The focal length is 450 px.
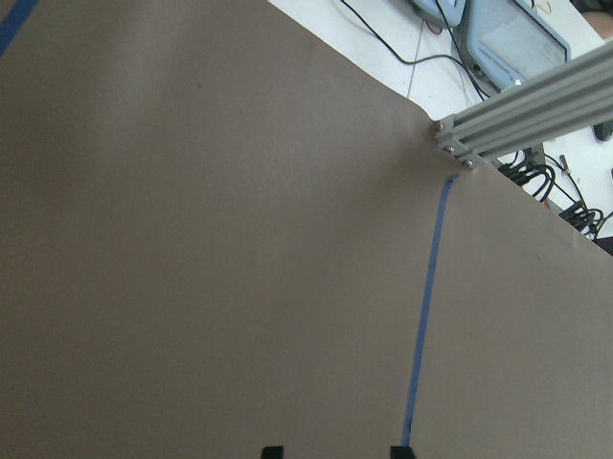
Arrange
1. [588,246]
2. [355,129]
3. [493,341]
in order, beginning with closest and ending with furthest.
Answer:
[355,129] < [493,341] < [588,246]

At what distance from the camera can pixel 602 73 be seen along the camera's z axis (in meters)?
0.37

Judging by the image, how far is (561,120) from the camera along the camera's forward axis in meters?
0.42

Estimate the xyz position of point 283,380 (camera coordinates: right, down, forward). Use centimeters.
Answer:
(-1.8, 11.3, 34.1)

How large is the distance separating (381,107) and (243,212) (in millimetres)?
198

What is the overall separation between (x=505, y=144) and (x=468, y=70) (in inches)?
12.19

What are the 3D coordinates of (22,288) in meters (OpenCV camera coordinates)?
(-0.164, 0.032, 0.255)

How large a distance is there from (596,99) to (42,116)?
1.429ft

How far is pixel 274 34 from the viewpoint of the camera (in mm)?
388

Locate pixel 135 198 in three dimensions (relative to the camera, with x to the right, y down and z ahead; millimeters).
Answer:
(-115, -23, 300)

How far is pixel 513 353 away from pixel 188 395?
38.6 cm

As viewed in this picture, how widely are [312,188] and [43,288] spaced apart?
215 mm

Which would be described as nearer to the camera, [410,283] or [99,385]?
[99,385]

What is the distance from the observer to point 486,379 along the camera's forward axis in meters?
0.48

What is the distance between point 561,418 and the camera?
0.55 meters

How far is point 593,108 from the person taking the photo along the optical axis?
1.305 feet

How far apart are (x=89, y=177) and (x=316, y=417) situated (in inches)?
9.51

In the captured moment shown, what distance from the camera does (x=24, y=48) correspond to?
27.5 centimetres

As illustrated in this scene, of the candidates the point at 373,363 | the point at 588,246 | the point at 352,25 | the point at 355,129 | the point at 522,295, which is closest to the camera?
the point at 373,363

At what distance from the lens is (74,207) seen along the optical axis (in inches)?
10.93

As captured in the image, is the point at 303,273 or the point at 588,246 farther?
the point at 588,246

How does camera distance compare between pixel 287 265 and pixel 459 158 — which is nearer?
pixel 287 265

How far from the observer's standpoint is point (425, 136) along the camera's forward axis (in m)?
0.48
